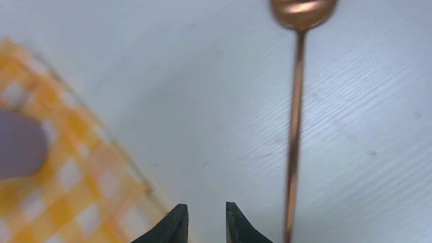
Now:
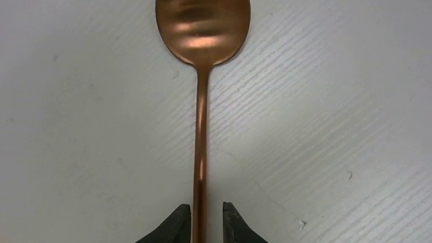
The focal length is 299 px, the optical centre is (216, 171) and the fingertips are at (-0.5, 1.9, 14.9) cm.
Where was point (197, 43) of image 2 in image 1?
[297, 8]
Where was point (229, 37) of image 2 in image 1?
[323, 2]
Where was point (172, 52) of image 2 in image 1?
[278, 18]
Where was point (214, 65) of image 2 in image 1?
[310, 27]
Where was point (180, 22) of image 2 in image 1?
out of view
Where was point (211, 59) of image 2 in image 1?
[308, 23]
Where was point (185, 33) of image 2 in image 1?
[288, 0]
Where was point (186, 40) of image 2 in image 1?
[289, 6]
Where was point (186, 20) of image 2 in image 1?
out of view
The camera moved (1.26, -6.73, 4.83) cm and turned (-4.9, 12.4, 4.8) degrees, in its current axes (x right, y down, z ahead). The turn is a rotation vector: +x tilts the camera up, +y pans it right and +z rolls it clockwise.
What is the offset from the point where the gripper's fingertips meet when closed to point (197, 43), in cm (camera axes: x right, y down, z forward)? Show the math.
Match in image 1: (297, 8)
Lens distortion: small
Corrected for the turn = (297, 8) rotated by (4.9, -12.4, -4.8) degrees = (218, -25)
Parallax in y = -25 − 43 = -68 px
Pixels from centre = -25 − 171 = -196 px
Depth = (focal length × move down − pixels from centre × move ahead) / parallax = (299 × (-6.73) − (-196) × 4.83) / (-68) = (-2012.27 − (-946.68)) / (-68) = -1065.59 / (-68) = 15.7 cm
Right of the camera = (x − centre x) × depth / focal length = (197 − 216) × 15.7 / 299 = -1.0 cm
Down from the camera = (y − centre y) × depth / focal length = (43 − 171) × 15.7 / 299 = -6.7 cm
From the fingertips = (right, down, depth) − fingertips = (-1.0, -6.7, 15.7) − (-0.5, 1.9, 14.9) = (-0.5, -8.6, 0.8) cm
Between the fingers? no
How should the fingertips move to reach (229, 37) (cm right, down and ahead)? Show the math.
Match in image 1: (323, 2)
Lens distortion: small
Corrected for the turn = (323, 2) rotated by (4.9, -12.4, -4.8) degrees = (243, -30)
Parallax in y = -30 − 37 = -67 px
Pixels from centre = -30 − 171 = -201 px
Depth = (focal length × move down − pixels from centre × move ahead) / parallax = (299 × (-6.73) − (-201) × 4.83) / (-67) = (-2012.27 − (-970.83)) / (-67) = -1041.44 / (-67) = 15.5 cm
Right of the camera = (x − centre x) × depth / focal length = (229 − 216) × 15.5 / 299 = 0.7 cm
Down from the camera = (y − centre y) × depth / focal length = (37 − 171) × 15.5 / 299 = -6.9 cm
From the fingertips = (right, down, depth) − fingertips = (0.7, -6.9, 15.5) − (-0.5, 1.9, 14.9) = (1.2, -8.8, 0.6) cm
Between the fingers? no
